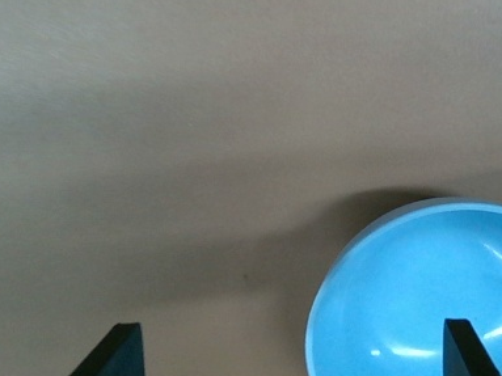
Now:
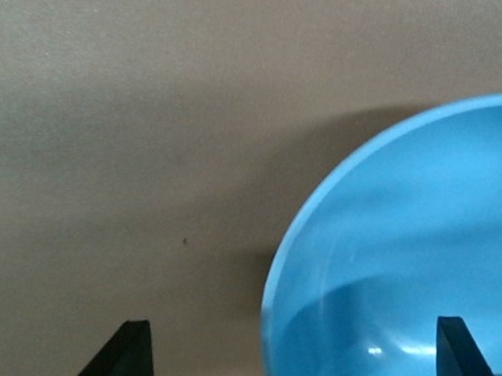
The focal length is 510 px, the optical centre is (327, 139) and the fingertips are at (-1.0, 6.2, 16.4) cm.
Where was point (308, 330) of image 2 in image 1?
[335, 338]
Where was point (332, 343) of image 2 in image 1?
[348, 347]
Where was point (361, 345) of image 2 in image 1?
[366, 348]
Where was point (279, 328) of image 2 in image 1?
[316, 337]
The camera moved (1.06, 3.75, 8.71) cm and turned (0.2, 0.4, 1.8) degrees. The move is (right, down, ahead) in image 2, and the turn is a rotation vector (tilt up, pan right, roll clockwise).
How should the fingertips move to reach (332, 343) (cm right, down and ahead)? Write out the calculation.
In image 1: (348, 347)
Lens distortion: small
Corrected for the turn = (348, 347) rotated by (-0.2, -0.4, -1.8) degrees = (351, 348)
Shift in x = 351 - 332 = 19 px
Pixels from centre = 351 - 327 = 24 px
Depth = (focal length × move right - pixels from centre × move ahead) / shift = (510 × 1.06 - 24 × 8.71) / 19 = (540.6 - 209.04) / 19 = 331.56 / 19 = 17.5 cm
Right of the camera = (x - centre x) × depth / focal length = (332 - 327) × 17.5 / 510 = 0.2 cm
Down from the camera = (y - centre y) × depth / focal length = (343 - 139) × 17.5 / 510 = 7.0 cm
Offset = (right, down, depth) - fingertips = (0.2, 7.0, 17.5) - (-1.0, 6.2, 16.4) = (1.2, 0.8, 1.1) cm
If I closed now, would that point be between the fingertips? maybe
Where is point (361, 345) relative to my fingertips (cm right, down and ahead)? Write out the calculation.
In image 1: (366, 348)
Lens distortion: small
Corrected for the turn = (366, 348) rotated by (-0.2, -0.4, -1.8) degrees = (369, 349)
Shift in x = 369 - 361 = 8 px, too small to triangulate
Depth by eye ≈ 18.4 cm
Right of the camera = (x - centre x) × depth / focal length = (361 - 327) × 18.4 / 510 = 1.2 cm
Down from the camera = (y - centre y) × depth / focal length = (345 - 139) × 18.4 / 510 = 7.4 cm
Offset = (right, down, depth) - fingertips = (1.2, 7.4, 18.4) - (-1.0, 6.2, 16.4) = (2.2, 1.2, 2.0) cm
If I closed now, would that point be between the fingertips? no
